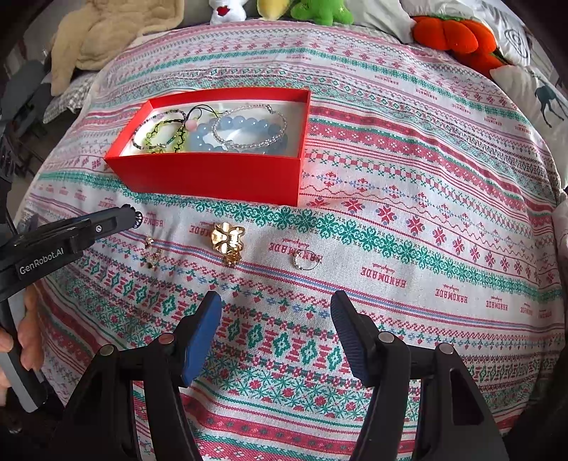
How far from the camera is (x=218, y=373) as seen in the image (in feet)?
0.40

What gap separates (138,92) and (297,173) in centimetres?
36.9

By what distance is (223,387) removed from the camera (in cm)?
11.3

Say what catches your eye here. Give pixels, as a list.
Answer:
- thin silver ring [304,260]
- gold flower-shaped ring [228,241]

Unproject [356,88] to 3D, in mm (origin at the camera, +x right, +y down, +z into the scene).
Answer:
(111, -211, 237)

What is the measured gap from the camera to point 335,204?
6.66 inches

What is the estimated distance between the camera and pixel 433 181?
0.567ft

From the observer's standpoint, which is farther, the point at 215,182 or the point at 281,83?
the point at 281,83

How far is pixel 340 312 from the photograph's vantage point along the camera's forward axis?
0.324 feet

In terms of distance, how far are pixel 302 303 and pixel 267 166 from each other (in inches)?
3.75

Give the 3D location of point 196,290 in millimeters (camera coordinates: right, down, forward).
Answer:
(-62, 39, 155)

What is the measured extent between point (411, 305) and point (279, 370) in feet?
0.36

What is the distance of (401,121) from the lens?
0.672ft

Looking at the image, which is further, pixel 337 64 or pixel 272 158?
pixel 337 64

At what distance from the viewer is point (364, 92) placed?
0.24m

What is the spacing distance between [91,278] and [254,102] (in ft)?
0.77

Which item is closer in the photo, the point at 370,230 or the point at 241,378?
the point at 241,378

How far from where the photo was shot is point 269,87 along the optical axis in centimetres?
16.5
